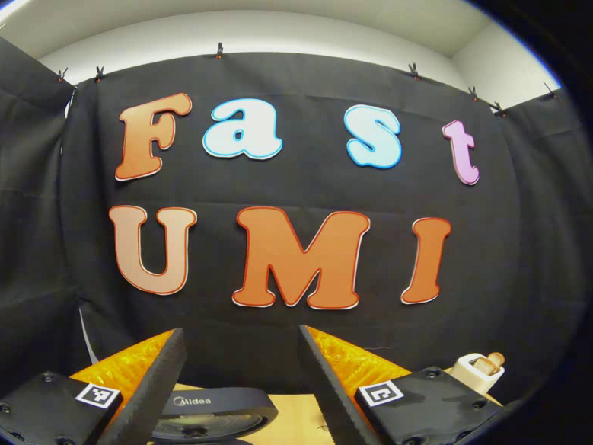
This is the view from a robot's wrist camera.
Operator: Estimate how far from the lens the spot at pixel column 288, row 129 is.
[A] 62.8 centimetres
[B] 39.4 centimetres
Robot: A
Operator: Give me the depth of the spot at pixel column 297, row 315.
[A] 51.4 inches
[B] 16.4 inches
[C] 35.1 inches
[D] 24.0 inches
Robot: D
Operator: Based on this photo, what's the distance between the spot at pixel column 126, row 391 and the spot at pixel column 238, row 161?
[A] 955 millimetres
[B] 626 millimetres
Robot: B
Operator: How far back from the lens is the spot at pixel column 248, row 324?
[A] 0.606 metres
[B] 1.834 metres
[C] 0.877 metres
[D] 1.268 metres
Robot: A
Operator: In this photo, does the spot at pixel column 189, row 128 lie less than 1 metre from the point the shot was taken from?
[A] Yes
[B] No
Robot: A
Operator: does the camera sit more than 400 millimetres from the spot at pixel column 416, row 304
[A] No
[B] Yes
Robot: B
